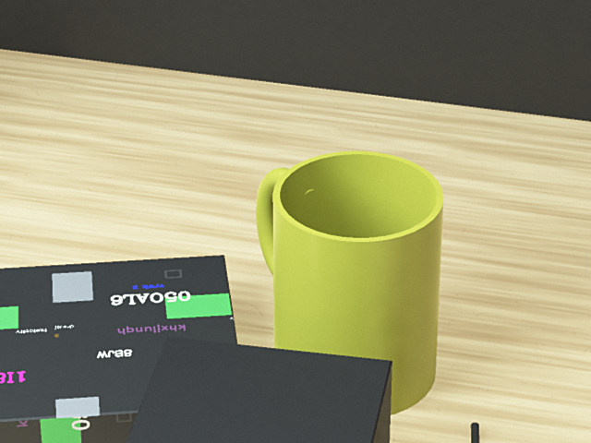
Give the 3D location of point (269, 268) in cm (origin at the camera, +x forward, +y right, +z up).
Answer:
(108.4, -1.3, -2.3)

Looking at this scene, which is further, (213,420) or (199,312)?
(199,312)

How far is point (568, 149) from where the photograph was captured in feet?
4.05

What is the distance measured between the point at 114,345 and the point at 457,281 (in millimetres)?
196

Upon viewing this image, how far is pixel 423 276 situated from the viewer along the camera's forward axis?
99.9cm

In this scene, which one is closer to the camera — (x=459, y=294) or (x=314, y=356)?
(x=314, y=356)

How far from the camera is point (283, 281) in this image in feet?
3.31

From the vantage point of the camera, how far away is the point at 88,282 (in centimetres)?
107.4

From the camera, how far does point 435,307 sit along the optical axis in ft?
3.36

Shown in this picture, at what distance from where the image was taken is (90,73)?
130.9cm

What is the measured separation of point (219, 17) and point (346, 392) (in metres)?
0.42

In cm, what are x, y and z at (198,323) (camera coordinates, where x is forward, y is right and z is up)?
(104.5, -4.7, -4.9)

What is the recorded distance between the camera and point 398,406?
1030mm

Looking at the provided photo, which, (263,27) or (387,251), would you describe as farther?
(263,27)

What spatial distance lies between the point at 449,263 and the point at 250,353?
0.723 ft

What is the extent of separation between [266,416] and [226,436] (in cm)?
2.1

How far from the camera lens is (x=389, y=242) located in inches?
38.41
